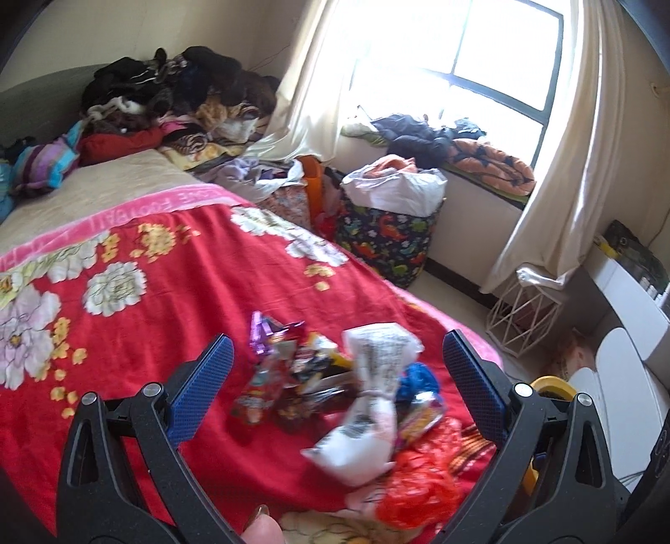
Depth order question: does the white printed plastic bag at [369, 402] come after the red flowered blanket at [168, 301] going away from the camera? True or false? false
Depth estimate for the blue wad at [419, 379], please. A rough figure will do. about 0.25 m
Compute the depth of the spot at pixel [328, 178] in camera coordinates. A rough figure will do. about 1.66 m
